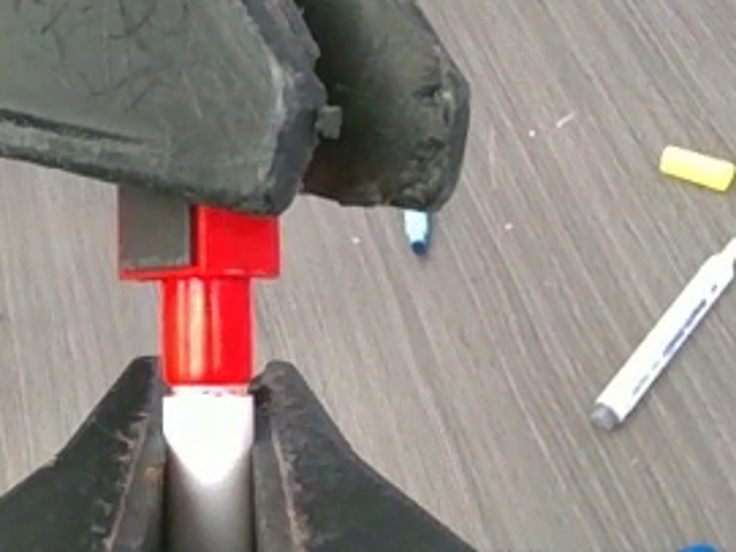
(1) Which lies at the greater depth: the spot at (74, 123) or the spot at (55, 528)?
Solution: That would be the spot at (74, 123).
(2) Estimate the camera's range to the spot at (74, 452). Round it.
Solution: The camera is 11 cm from the spot at (74, 452).
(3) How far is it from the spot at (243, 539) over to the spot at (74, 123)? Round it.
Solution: Somewhere around 4 cm.
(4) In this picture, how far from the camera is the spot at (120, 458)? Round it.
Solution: Close to 10 cm.
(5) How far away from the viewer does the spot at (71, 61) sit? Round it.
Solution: It's roughly 11 cm from the lens.
